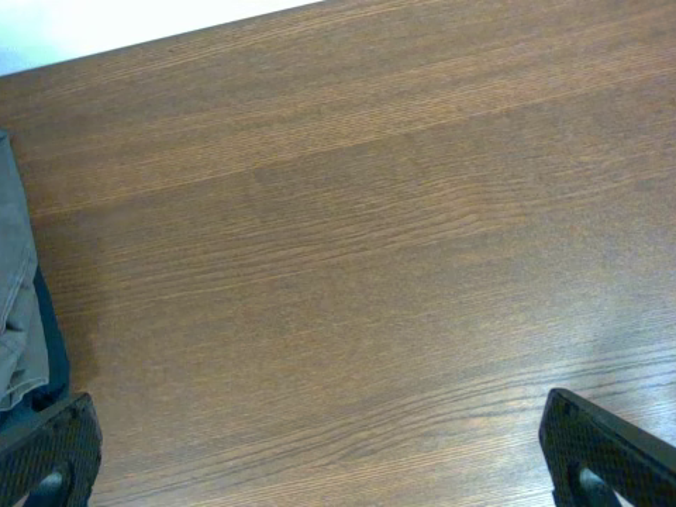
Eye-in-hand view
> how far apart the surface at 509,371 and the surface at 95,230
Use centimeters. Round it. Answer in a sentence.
A string stretched from the surface at 509,371 to the surface at 95,230 would measure 40 centimeters.
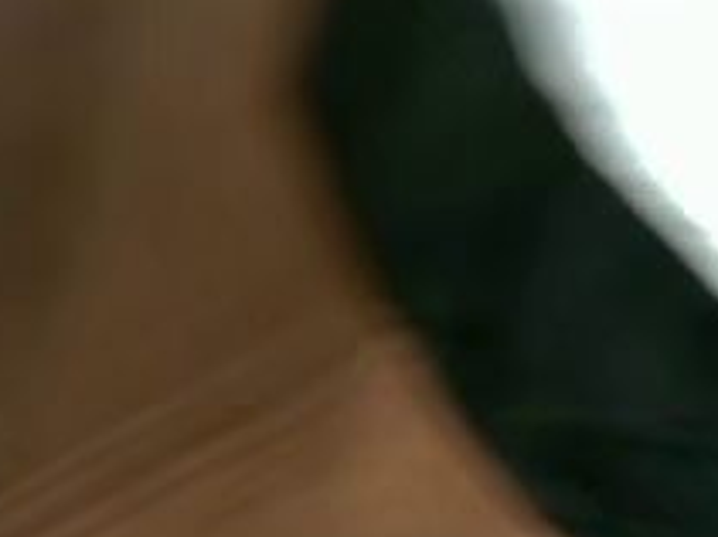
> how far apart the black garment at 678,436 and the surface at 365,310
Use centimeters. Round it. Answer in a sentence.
A string stretched from the black garment at 678,436 to the surface at 365,310 would measure 10 centimeters.
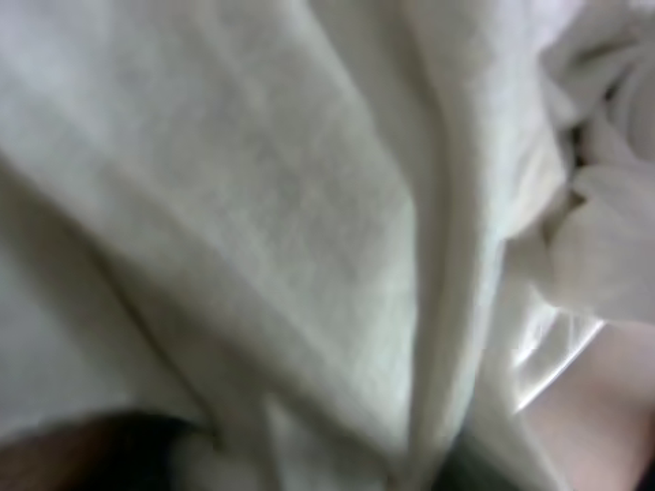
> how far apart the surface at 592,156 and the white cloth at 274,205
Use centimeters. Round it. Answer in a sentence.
A string stretched from the surface at 592,156 to the white cloth at 274,205 would measure 13 centimeters.
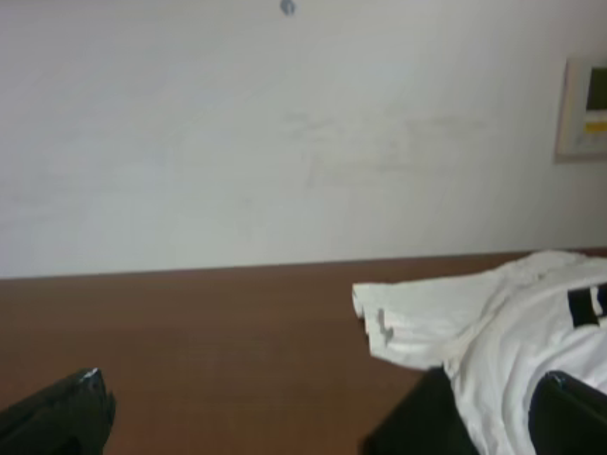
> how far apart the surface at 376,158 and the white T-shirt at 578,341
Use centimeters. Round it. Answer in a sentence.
A string stretched from the surface at 376,158 to the white T-shirt at 578,341 would measure 32 centimeters.
